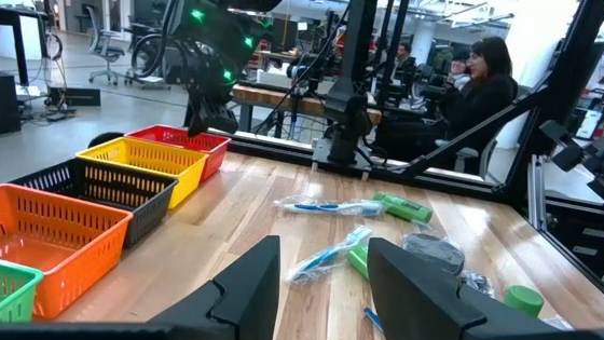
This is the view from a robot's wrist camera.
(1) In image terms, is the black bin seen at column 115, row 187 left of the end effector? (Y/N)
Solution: Y.
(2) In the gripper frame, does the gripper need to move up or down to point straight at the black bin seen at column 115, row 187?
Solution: down
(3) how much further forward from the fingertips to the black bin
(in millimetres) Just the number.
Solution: 348
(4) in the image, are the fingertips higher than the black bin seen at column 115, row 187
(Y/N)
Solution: N.
